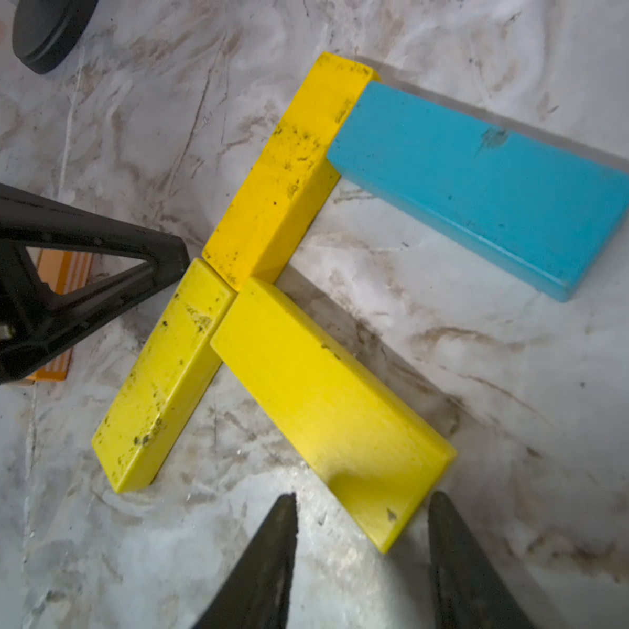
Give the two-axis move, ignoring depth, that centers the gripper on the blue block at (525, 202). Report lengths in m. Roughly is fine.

Getting the TCP in line with the blue block at (525, 202) takes 0.04m to the right and 0.07m up.

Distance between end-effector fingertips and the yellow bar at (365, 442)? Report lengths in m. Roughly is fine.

The gap from the gripper tips to the yellow bar at (365, 442) is around 0.02m.

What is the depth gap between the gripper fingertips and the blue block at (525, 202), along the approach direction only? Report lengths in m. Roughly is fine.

For the fingertips to be even with the blue block at (525, 202), the arm must advance 0.03m.

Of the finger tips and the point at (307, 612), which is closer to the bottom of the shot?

The point at (307, 612) is nearer the bottom of the shot than the finger tips.

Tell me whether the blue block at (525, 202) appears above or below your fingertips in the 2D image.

The blue block at (525, 202) appears above the fingertips in the 2D image.

